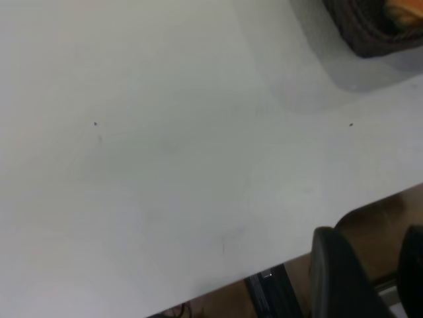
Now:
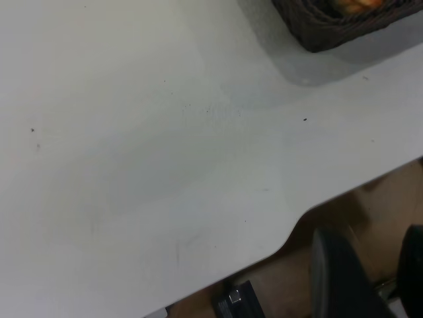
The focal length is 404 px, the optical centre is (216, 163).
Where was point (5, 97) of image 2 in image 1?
[71, 91]
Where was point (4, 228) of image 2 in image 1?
[71, 213]
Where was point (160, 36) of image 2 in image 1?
[214, 36]
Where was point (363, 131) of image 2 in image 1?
[408, 140]
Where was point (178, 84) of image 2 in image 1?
[229, 85]
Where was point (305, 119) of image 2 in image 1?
[351, 124]
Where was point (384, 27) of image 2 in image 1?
out of view
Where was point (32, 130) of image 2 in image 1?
[95, 123]
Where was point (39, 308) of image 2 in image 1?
[100, 285]
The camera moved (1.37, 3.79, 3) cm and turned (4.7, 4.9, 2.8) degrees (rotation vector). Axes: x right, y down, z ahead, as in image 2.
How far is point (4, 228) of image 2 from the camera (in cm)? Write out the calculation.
Match in image 1: (71, 213)
Lens distortion: small
Without the rotation = (71, 213) rotated by (-4.7, -4.9, -2.8) degrees = (32, 258)
Disparity in y = 258 - 228 = 30 px
Pixels from centre = 258 - 163 = 95 px
Depth = (focal length * move down - pixels from centre * move ahead) / disparity = (404 * 3.79 - 95 * 3) / 30 = (1531.16 - 285) / 30 = 1246.16 / 30 = 41.5 cm
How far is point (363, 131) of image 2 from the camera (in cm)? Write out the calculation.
Match in image 1: (408, 140)
Lens distortion: small
Without the rotation = (408, 140) rotated by (-4.7, -4.9, -2.8) degrees = (366, 165)
Disparity in y = 165 - 131 = 34 px
Pixels from centre = 165 - 163 = 2 px
Depth = (focal length * move down - pixels from centre * move ahead) / disparity = (404 * 3.79 - 2 * 3) / 34 = (1531.16 - 6) / 34 = 1525.16 / 34 = 44.9 cm
